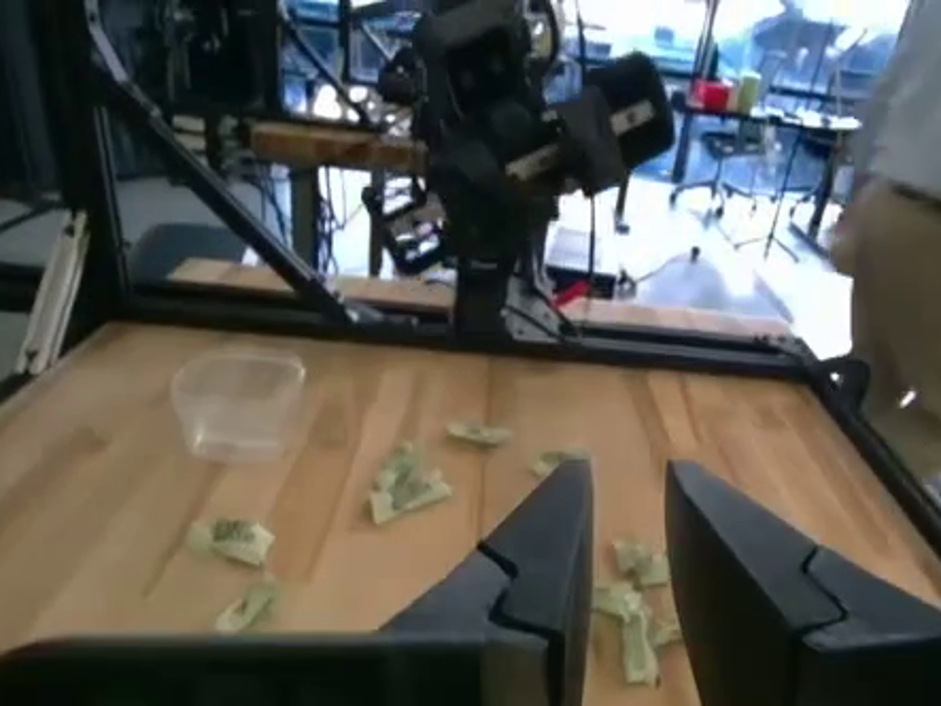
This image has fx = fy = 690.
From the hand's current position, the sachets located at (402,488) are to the left.
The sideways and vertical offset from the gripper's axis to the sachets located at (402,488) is 13.8 cm to the left and 19.4 cm down.
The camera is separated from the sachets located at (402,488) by 50.2 cm.
